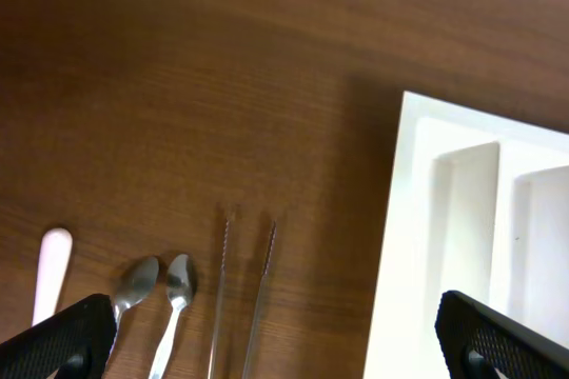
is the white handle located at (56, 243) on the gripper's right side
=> Nope
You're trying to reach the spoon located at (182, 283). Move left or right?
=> Left
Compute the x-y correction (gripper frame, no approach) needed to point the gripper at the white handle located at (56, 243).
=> 17.9 cm to the left / 8.7 cm down
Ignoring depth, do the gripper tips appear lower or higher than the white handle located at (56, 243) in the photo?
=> Lower
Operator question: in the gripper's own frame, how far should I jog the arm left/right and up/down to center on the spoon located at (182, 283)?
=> 7.7 cm to the left / 11.8 cm down
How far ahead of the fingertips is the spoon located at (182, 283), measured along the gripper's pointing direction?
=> 14.5 cm
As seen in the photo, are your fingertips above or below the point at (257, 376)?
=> Above
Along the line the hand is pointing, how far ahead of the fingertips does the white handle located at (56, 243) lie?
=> 15.6 cm
